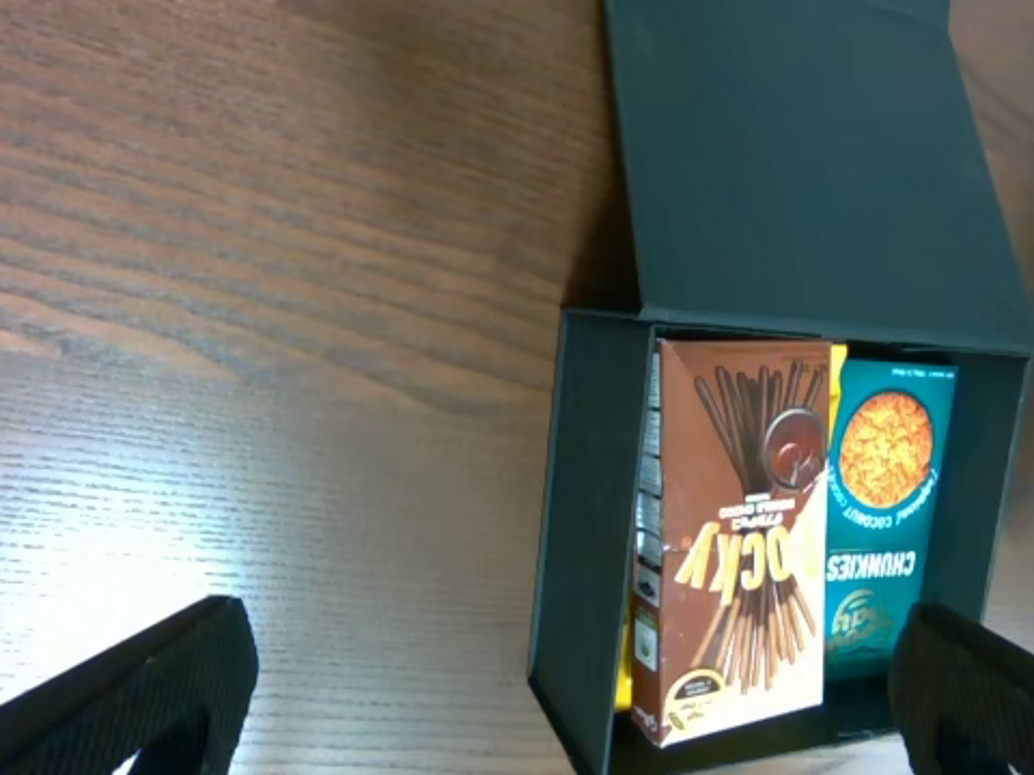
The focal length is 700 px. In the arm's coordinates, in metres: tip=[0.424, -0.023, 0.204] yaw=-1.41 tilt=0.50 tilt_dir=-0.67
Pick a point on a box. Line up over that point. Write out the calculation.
Box: pixel (823, 233)
Going straight down, the gripper lands at: (374, 405)
Offset right in the picture ~ 0.168 m
Offset up in the picture ~ 0.072 m
Picture right, in the arm's axes = (cos(yaw), sin(yaw)) = (cos(-1.41), sin(-1.41)) = (0.160, -0.987)
Picture up, in the arm's axes = (-sin(yaw), cos(yaw)) = (0.987, 0.160)
Move = offset right * picture right + offset up * picture up = 0.168 * (0.160, -0.987) + 0.072 * (0.987, 0.160) = (0.098, -0.154) m
Target = tip + move = (0.424, -0.023) + (0.098, -0.154) = (0.522, -0.177) m
Length of the move = sqrt(0.098**2 + (-0.154)**2) = 0.183 m
Lined up before the move (within 0.02 m)? 0.183 >= 0.02, so no
